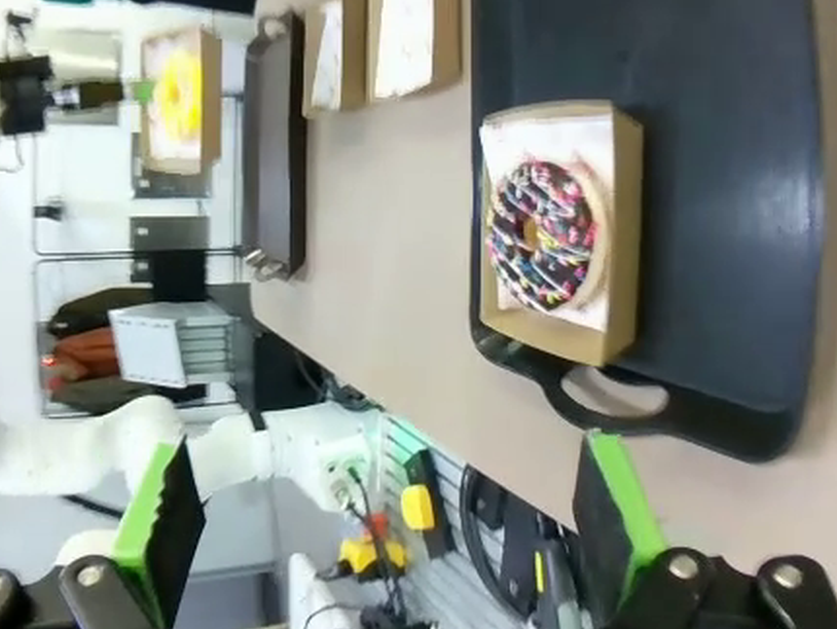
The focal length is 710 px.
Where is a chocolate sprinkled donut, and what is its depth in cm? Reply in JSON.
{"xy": [544, 226], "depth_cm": 41.5}
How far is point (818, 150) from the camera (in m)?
0.27
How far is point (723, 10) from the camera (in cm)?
32.0
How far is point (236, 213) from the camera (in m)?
4.52
